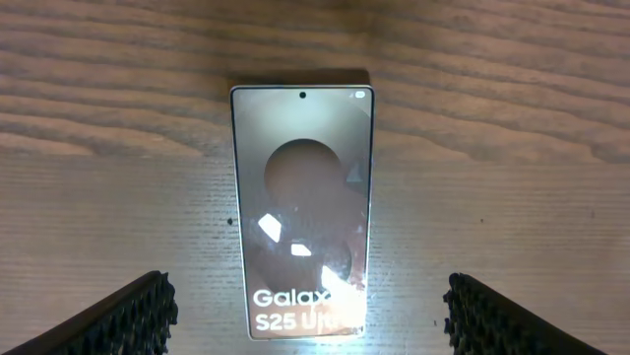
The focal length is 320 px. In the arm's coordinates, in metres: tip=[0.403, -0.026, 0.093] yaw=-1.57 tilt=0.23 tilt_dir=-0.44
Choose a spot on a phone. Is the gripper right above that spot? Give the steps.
Phone: pixel (299, 197)
Going straight down, the gripper lands at: (300, 195)
Error right in the picture ~ 0.000 m
Error up in the picture ~ -0.001 m
Picture right, in the arm's axes = (cos(yaw), sin(yaw)) = (cos(-1.57), sin(-1.57)) = (0.001, -1.000)
Picture up, in the arm's axes = (-sin(yaw), cos(yaw)) = (1.000, 0.001)
Move = error right * picture right + error up * picture up = 0.000 * (0.001, -1.000) + (-0.001) * (1.000, 0.001) = (-0.001, 0.000) m
New position = tip + move = (0.403, -0.026) + (-0.001, 0.000) = (0.402, -0.026) m
Length of the move = sqrt((-0.001)**2 + 0.000**2) = 0.001 m
Lined up (within 0.02 m)? 0.001 < 0.02, so yes
